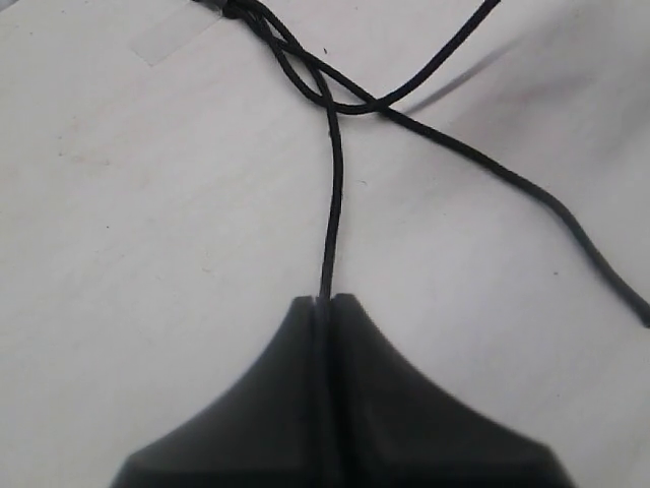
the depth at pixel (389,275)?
Somewhere near 30.4 cm.
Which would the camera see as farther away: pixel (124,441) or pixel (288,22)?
Pixel (288,22), by depth.
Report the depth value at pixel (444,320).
Looks like 29.2 cm.
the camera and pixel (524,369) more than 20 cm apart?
Yep.
